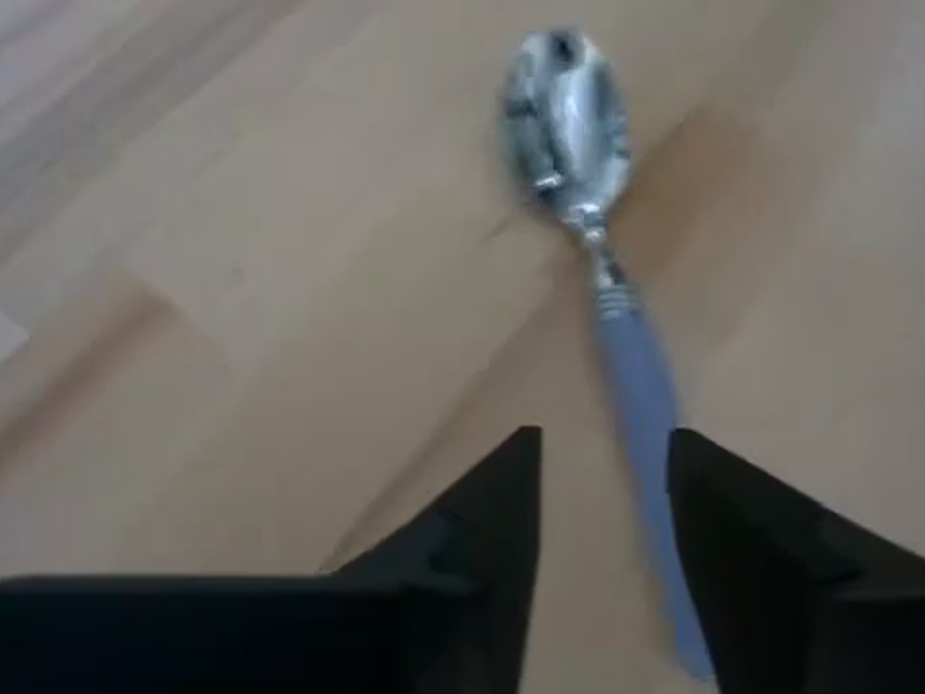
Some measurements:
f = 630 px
Moving the lavender-blue handle at (644,396) the greatest distance sideways to touch a side border, which border, right or left, would it touch? Answer: left
Which side edge, left or right, could the lavender-blue handle at (644,396) reach with the shorter sideways trip? Answer: right
